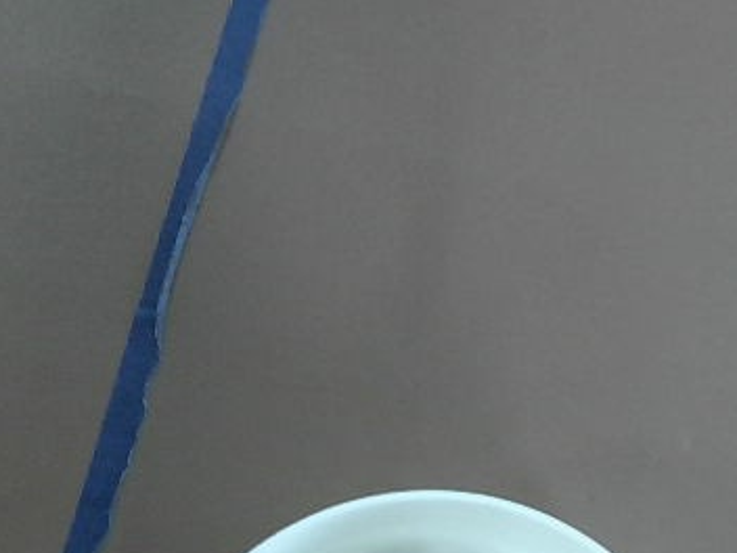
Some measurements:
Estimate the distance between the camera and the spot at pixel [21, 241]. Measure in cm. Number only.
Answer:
26.7
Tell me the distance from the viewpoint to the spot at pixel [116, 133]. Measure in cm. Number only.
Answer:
27.1
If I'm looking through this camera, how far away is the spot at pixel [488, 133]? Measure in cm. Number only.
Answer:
26.1
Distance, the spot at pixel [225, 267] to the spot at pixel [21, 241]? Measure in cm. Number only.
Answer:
5.4
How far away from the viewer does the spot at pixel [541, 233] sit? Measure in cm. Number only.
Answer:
25.4
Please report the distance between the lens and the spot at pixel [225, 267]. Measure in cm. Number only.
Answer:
26.1
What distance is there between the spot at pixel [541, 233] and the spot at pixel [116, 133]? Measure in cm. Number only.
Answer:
11.7
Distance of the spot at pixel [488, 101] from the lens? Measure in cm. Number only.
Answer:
26.3
